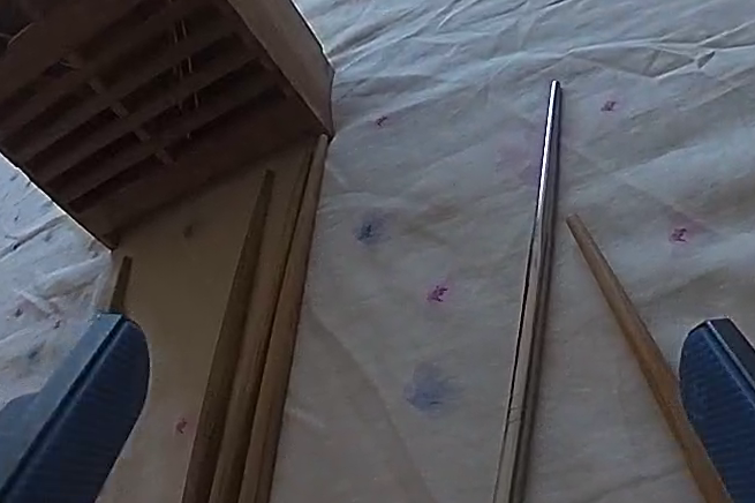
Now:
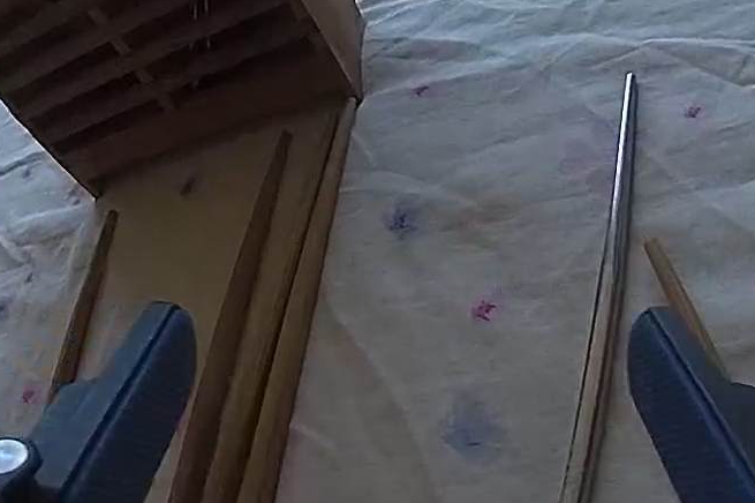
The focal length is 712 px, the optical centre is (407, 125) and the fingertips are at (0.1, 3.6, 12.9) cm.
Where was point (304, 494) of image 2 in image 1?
[298, 463]
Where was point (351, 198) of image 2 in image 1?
[327, 218]
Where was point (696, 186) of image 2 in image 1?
[613, 167]
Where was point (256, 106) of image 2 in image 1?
[242, 152]
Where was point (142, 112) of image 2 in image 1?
[144, 167]
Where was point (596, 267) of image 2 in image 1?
[527, 245]
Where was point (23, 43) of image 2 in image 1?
[36, 114]
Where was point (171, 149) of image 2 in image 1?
[174, 199]
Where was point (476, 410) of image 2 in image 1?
[434, 375]
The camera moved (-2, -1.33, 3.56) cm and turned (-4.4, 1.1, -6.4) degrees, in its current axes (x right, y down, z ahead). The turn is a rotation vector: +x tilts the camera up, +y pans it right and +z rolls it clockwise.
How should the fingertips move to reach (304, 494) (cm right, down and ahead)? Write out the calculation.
Same point in image 1: (298, 463)
Lens distortion: significant, but it mostly cancels in the depth
Corrected for the turn = (298, 463) rotated by (4.4, -1.1, 6.4) degrees = (255, 385)
Disparity in y = 385 - 494 = -109 px
Pixels from centre = 385 - 125 = 260 px
Depth = (focal length * move down - pixels from centre * move ahead) / disparity = (712 * (-1.33) - 260 * 3.56) / (-109) = (-946.96 - 925.6) / (-109) = -1872.56 / (-109) = 17.2 cm
Right of the camera ≈ -2.8 cm
Down from the camera ≈ 9.9 cm
From the fingertips = (right, down, depth) - fingertips = (-2.8, 9.9, 17.2) - (0.1, 3.6, 12.9) = (-2.9, 6.3, 4.3) cm
If I closed now, would that point be between the fingertips? no
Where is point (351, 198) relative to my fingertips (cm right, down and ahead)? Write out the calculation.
Same point in image 1: (327, 218)
Lens distortion: small
Corrected for the turn = (327, 218) rotated by (4.4, -1.1, 6.4) degrees = (307, 153)
Disparity in y = 153 - 198 = -45 px
Pixels from centre = 153 - 125 = 28 px
Depth = (focal length * move down - pixels from centre * move ahead) / disparity = (712 * (-1.33) - 28 * 3.56) / (-45) = (-946.96 - 99.68) / (-45) = -1046.64 / (-45) = 23.3 cm
Right of the camera = (x - centre x) * depth / focal length = (351 - 407) * 23.3 / 712 = -1.8 cm
Down from the camera = (y - centre y) * depth / focal length = (198 - 125) * 23.3 / 712 = 2.4 cm
From the fingertips = (right, down, depth) - fingertips = (-1.8, 2.4, 23.3) - (0.1, 3.6, 12.9) = (-1.9, -1.2, 10.4) cm
If I closed now, would that point be between the fingertips? no
